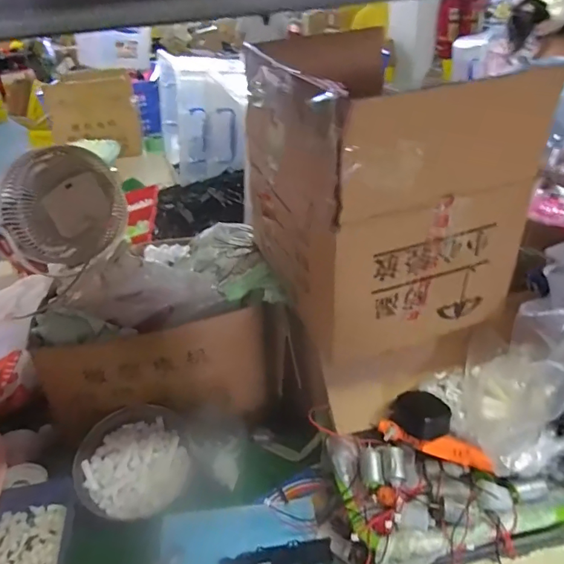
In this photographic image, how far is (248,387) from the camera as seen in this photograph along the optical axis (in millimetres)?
636

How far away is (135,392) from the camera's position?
593 mm

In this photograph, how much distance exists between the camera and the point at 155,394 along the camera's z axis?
0.600 meters

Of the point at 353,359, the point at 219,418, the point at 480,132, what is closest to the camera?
the point at 480,132

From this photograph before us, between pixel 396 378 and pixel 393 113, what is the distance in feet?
0.973

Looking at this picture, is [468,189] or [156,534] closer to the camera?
[468,189]

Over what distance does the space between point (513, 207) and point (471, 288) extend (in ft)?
0.306

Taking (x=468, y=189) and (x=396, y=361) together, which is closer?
(x=468, y=189)

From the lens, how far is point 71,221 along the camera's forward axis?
1.942 feet

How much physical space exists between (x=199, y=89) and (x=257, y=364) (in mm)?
740

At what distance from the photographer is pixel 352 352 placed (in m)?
0.499

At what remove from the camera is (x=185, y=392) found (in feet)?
2.007

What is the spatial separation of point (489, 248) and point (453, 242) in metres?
0.048

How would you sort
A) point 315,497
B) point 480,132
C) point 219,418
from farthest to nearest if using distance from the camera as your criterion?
point 219,418, point 315,497, point 480,132

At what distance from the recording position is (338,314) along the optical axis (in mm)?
458

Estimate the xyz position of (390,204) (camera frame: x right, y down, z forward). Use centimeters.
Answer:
(9.4, -6.9, 41.0)

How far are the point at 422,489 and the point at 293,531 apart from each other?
0.476 feet

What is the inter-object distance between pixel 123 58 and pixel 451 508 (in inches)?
90.58

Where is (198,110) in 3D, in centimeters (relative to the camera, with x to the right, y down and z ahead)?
(-20.9, -42.8, 111.1)

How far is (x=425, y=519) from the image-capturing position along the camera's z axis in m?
0.490

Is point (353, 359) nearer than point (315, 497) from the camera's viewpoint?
Yes

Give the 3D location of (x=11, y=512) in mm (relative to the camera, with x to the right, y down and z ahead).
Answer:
(-302, 255, 521)

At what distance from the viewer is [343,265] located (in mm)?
427
